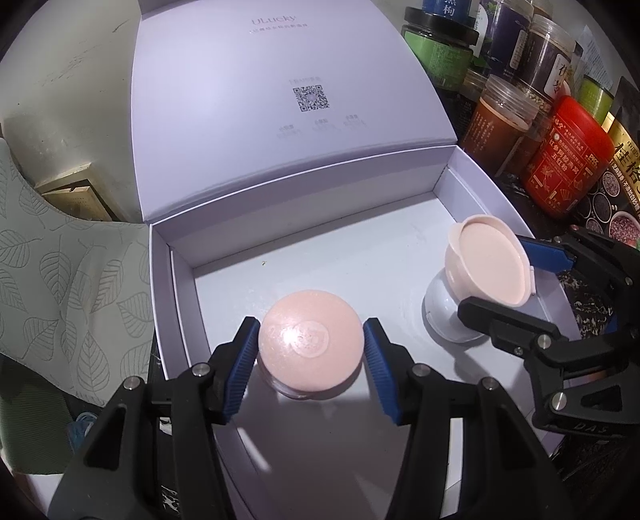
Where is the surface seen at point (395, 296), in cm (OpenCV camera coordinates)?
(5.5, 2.7, 15.7)

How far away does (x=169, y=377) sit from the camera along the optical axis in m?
0.08

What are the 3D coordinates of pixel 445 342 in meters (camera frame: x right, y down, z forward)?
(0.089, 0.058, 0.141)

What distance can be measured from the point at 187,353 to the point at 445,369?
0.15m

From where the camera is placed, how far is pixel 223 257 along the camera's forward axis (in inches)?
6.55

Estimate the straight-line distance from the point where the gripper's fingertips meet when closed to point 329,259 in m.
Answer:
0.05

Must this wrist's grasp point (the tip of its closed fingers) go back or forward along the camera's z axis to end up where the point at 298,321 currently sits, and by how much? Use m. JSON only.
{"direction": "back", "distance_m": 0.019}

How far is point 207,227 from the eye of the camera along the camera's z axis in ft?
0.45

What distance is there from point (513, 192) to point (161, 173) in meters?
0.36

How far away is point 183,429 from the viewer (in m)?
0.05

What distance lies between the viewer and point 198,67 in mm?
113

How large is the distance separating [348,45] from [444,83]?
0.320 ft

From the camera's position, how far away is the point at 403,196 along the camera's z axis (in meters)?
0.19

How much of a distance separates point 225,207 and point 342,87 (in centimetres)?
10.8

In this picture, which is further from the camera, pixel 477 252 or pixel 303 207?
pixel 303 207

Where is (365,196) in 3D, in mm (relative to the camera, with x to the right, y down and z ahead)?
(38, -44, 173)

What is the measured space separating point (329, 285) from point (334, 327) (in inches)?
2.00

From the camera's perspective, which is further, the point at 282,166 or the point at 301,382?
the point at 282,166

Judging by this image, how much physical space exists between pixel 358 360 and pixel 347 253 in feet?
0.27

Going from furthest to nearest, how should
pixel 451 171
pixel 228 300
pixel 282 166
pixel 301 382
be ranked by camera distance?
1. pixel 451 171
2. pixel 228 300
3. pixel 282 166
4. pixel 301 382

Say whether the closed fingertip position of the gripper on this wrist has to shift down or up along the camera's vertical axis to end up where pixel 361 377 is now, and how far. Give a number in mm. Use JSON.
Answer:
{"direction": "down", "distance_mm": 37}

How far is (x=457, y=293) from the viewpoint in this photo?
11.2 cm

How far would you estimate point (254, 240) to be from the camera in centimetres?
16.5

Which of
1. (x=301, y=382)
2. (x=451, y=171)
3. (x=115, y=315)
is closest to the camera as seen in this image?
(x=301, y=382)

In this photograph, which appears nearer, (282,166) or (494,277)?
(494,277)

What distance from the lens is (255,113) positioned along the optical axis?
122 millimetres

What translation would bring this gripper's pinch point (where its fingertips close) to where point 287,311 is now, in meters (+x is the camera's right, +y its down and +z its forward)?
(-0.012, -0.009, -0.016)
